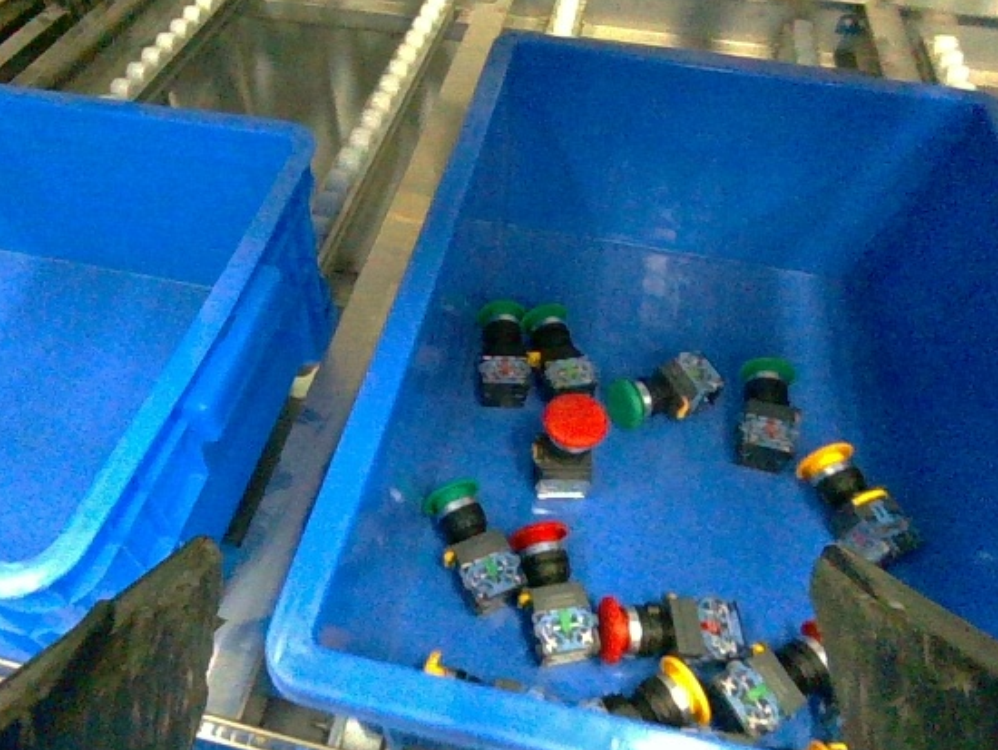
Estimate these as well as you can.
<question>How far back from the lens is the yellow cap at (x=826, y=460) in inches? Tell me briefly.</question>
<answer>Roughly 19.0 inches from the viewpoint.</answer>
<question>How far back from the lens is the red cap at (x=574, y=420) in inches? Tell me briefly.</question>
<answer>Roughly 17.7 inches from the viewpoint.</answer>
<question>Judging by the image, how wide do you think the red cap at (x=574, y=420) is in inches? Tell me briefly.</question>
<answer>1.6 inches or so.</answer>
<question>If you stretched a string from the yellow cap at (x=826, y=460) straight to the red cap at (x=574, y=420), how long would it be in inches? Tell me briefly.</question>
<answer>Roughly 7.1 inches.</answer>
